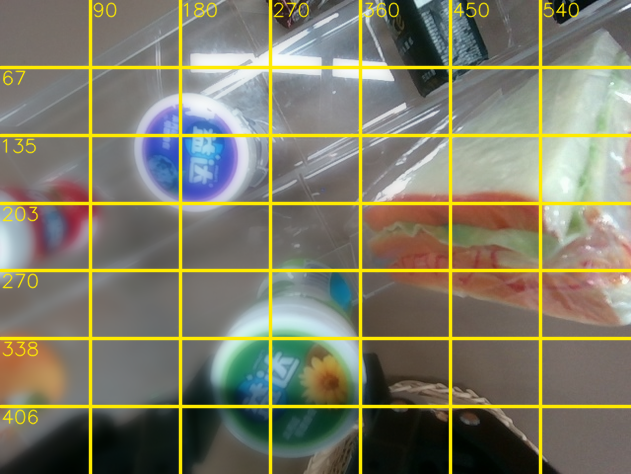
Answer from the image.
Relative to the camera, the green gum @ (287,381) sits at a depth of 5.0 inches.
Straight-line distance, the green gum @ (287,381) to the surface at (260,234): 3.9 inches.
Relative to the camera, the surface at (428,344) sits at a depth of 14.4 inches.
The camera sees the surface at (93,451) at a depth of 3.7 inches.
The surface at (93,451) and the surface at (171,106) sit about 5.5 inches from each other.
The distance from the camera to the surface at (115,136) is 13.5 inches.
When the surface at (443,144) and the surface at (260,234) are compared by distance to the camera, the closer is the surface at (443,144).
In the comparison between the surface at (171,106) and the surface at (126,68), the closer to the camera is the surface at (171,106).
